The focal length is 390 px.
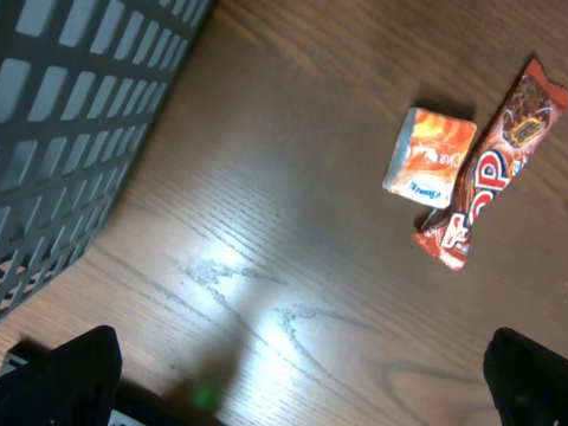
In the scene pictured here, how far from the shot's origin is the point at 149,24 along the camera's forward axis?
232mm

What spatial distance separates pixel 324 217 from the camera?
36.1cm

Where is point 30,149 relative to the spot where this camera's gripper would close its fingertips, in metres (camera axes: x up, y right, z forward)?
(0.064, -0.124, 0.091)

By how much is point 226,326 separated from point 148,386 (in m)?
0.119

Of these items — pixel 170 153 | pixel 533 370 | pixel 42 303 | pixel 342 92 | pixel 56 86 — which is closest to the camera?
pixel 533 370

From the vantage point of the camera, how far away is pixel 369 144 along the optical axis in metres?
0.342

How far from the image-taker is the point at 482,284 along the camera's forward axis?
14.10 inches

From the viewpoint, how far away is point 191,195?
371 millimetres

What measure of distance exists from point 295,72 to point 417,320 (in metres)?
0.261

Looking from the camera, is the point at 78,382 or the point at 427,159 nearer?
the point at 78,382

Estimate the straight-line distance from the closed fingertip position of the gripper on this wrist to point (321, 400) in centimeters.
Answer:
35.4

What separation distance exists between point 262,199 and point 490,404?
1.031 feet

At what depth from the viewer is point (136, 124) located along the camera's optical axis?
1.008 ft

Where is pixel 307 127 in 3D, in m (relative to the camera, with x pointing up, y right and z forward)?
(0.077, 0.021, 0.345)

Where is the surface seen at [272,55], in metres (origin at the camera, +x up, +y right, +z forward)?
(0.138, -0.009, 0.335)

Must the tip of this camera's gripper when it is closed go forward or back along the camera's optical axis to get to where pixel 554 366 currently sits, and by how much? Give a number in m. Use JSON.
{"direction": "back", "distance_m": 0.025}

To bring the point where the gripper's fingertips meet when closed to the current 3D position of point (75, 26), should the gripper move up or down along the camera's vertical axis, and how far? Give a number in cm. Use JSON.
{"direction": "up", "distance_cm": 11.4}

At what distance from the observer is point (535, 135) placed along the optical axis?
308mm

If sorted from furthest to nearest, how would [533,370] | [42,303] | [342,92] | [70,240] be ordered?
[42,303] > [342,92] > [70,240] > [533,370]

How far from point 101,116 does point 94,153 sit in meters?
0.030

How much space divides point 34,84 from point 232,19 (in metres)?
0.212

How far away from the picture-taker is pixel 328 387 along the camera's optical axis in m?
0.401

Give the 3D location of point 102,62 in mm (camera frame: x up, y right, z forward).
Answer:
(79, -95, 205)

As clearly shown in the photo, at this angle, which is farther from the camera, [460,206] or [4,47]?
[460,206]

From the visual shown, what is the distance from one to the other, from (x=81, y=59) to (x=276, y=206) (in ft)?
0.693

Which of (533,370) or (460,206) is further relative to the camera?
(460,206)

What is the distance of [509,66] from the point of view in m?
0.314
